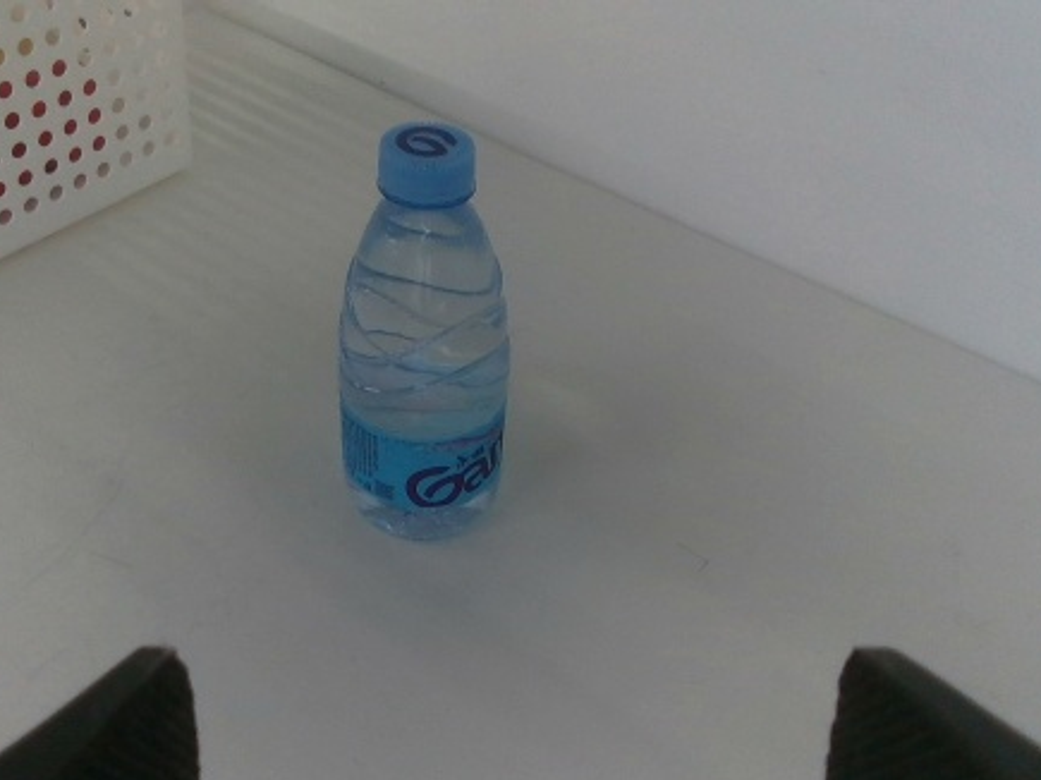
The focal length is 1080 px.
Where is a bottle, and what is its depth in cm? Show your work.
Position in the image: (424, 336)
Edge pixels: (338, 331), (506, 331)
Size in pixels = 506 - 338 = 168 px
Physical size ≈ 6.0 cm
Depth = focal length · physical size / size in pixels = 1080 · 6.0 / 168 = 38.6 cm
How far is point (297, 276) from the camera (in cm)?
56.9
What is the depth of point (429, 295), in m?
0.36
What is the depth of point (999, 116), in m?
0.49
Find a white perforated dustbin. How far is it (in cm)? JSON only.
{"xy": [56, 108], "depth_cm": 53.8}
